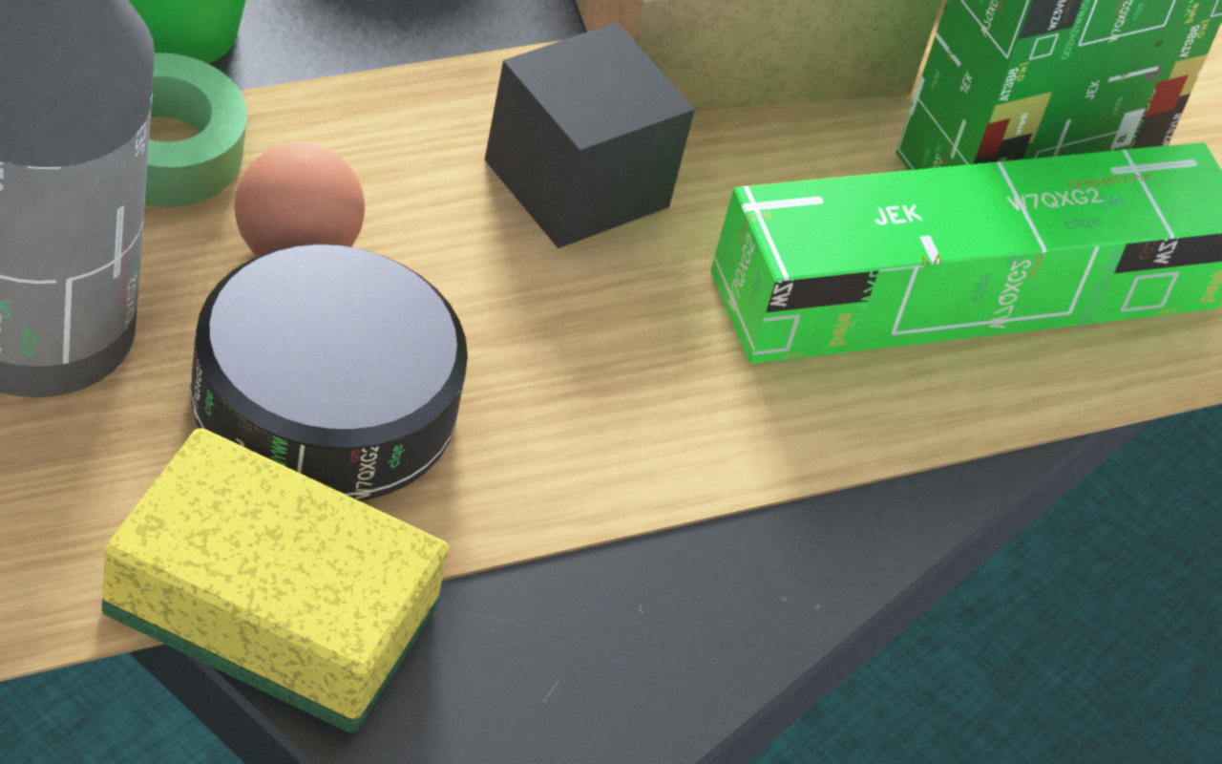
How far back from the lens is pixel (110, 459)? Tell me briefly.
Answer: In camera coordinates, pixel (110, 459) has a depth of 35.2 in.
Distance from camera to the ball at (299, 200): does it exceed 22 in? Answer yes or no.
Answer: yes
How far from the camera would you say the block at (587, 134) is? Tell me briefly.
Answer: Seen from the camera, the block at (587, 134) lies at a depth of 37.7 in.
What's the distance to the box at (970, 250) from the camera position? Tell me briefly.
Answer: Looking through the camera, the box at (970, 250) is about 37.8 in away.
How much is the distance from the block at (587, 134) to pixel (1218, 40)? Tell me briefly.
Answer: Measured in 3D, the distance from the block at (587, 134) to pixel (1218, 40) is 11.8 in.
Distance of the sponge at (273, 579) from the lens? Tell me briefly.
Answer: The distance between the lens and the sponge at (273, 579) is 32.9 in.
Distance of pixel (178, 710) from the lens? Tell me briefly.
Answer: The range from the camera to pixel (178, 710) is 74.8 in.
